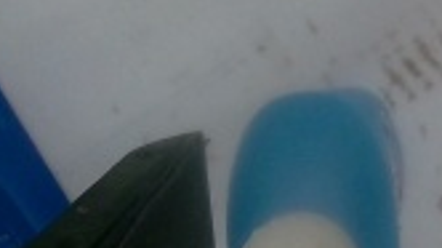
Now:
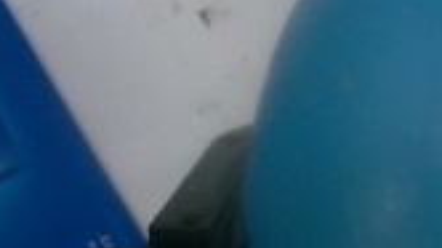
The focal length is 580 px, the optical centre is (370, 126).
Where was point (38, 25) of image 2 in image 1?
[73, 181]
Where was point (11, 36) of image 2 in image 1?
[54, 191]
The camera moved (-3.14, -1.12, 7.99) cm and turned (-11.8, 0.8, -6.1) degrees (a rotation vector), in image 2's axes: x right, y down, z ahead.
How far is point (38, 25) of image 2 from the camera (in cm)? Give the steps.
In image 1: (73, 181)
Lens distortion: small
Corrected for the turn = (73, 181) rotated by (11.8, -0.8, 6.1) degrees = (63, 28)
Shift in x = 63 - 38 = 25 px
Pixels from centre = 63 - 370 = -307 px
Depth = (focal length × move right - pixels from centre × move ahead) / shift = (580 × (-3.14) - (-307) × 7.99) / 25 = (-1821.2 - (-2452.93)) / 25 = 631.73 / 25 = 25.3 cm
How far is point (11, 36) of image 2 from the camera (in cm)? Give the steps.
In image 1: (54, 191)
Lens distortion: small
Corrected for the turn = (54, 191) rotated by (11.8, -0.8, 6.1) degrees = (43, 36)
Shift in x = 43 - 11 = 32 px
Pixels from centre = 43 - 370 = -327 px
Depth = (focal length × move right - pixels from centre × move ahead) / shift = (580 × (-3.14) - (-327) × 7.99) / 32 = (-1821.2 - (-2612.73)) / 32 = 791.53 / 32 = 24.7 cm
